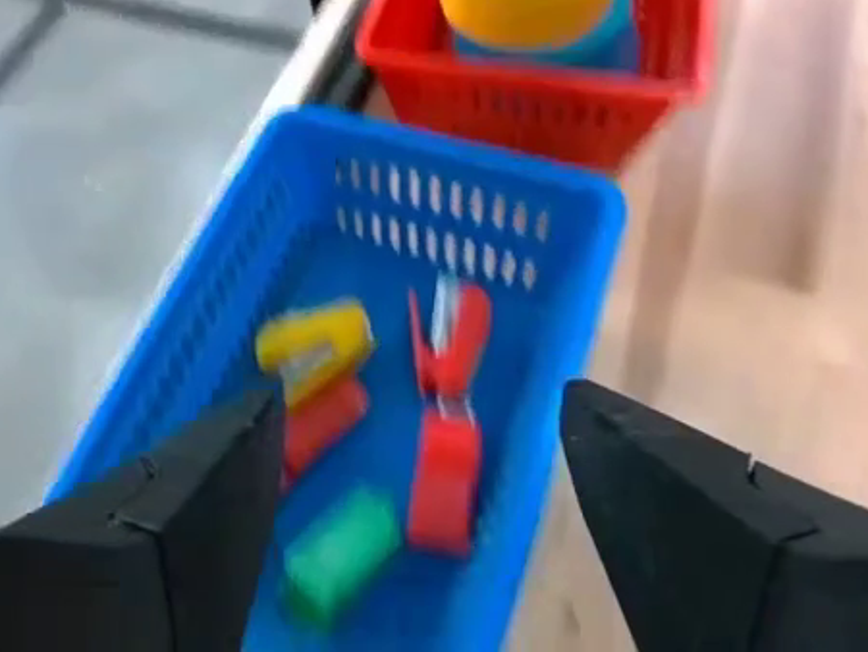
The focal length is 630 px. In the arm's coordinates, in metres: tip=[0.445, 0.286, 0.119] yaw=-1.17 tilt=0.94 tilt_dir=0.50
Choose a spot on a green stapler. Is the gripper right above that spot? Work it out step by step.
Green stapler: pixel (342, 550)
Where the gripper would land: (445, 527)
Gap right in the image ≈ -0.028 m
Gap up in the image ≈ -0.005 m
Image right, in the arm's axes = (cos(yaw), sin(yaw)) = (cos(-1.17), sin(-1.17)) = (0.390, -0.921)
Image up, in the arm's axes = (-sin(yaw), cos(yaw)) = (0.921, 0.390)
Move = gap right × image right + gap up × image up = -0.028 × (0.390, -0.921) + (-0.005) × (0.921, 0.390) = (-0.016, 0.024) m
Goal = tip + move = (0.445, 0.286) + (-0.016, 0.024) = (0.429, 0.310) m
Length of the move = √((-0.016)² + 0.024²) = 0.029 m
Lined up (within 0.02 m)? 0.029 ≥ 0.02, so no
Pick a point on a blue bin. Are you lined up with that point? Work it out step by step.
Blue bin: pixel (560, 188)
Where the gripper would land: (445, 527)
Gap right in the image ≈ 0.038 m
Gap up in the image ≈ 0.080 m
Image right, in the arm's axes = (cos(yaw), sin(yaw)) = (cos(-1.17), sin(-1.17)) = (0.390, -0.921)
Image up, in the arm's axes = (-sin(yaw), cos(yaw)) = (0.921, 0.390)
Move = gap right × image right + gap up × image up = 0.038 × (0.390, -0.921) + 0.080 × (0.921, 0.390) = (0.089, -0.004) m
Goal = tip + move = (0.445, 0.286) + (0.089, -0.004) = (0.534, 0.282) m
Length of the move = √(0.089² + (-0.004)²) = 0.089 m
Lined up (within 0.02 m)? 0.089 ≥ 0.02, so no
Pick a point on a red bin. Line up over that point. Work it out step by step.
Red bin: pixel (523, 101)
Where the gripper would land: (445, 527)
Gap right in the image ≈ 0.035 m
Gap up in the image ≈ 0.127 m
Image right, in the arm's axes = (cos(yaw), sin(yaw)) = (cos(-1.17), sin(-1.17)) = (0.390, -0.921)
Image up, in the arm's axes = (-sin(yaw), cos(yaw)) = (0.921, 0.390)
Move = gap right × image right + gap up × image up = 0.035 × (0.390, -0.921) + 0.127 × (0.921, 0.390) = (0.131, 0.017) m
Goal = tip + move = (0.445, 0.286) + (0.131, 0.017) = (0.576, 0.303) m
Length of the move = √(0.131² + 0.017²) = 0.132 m
Lined up before moving (within 0.02 m)? 0.132 ≥ 0.02, so no
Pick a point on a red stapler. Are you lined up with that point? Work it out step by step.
Red stapler: pixel (448, 421)
Where the gripper would land: (445, 527)
Gap right in the image ≈ 0.002 m
Gap up in the image ≈ 0.028 m
Image right, in the arm's axes = (cos(yaw), sin(yaw)) = (cos(-1.17), sin(-1.17)) = (0.390, -0.921)
Image up, in the arm's axes = (-sin(yaw), cos(yaw)) = (0.921, 0.390)
Move = gap right × image right + gap up × image up = 0.002 × (0.390, -0.921) + 0.028 × (0.921, 0.390) = (0.027, 0.009) m
Goal = tip + move = (0.445, 0.286) + (0.027, 0.009) = (0.472, 0.295) m
Length of the move = √(0.027² + 0.009²) = 0.028 m
Lined up (within 0.02 m)? 0.028 ≥ 0.02, so no
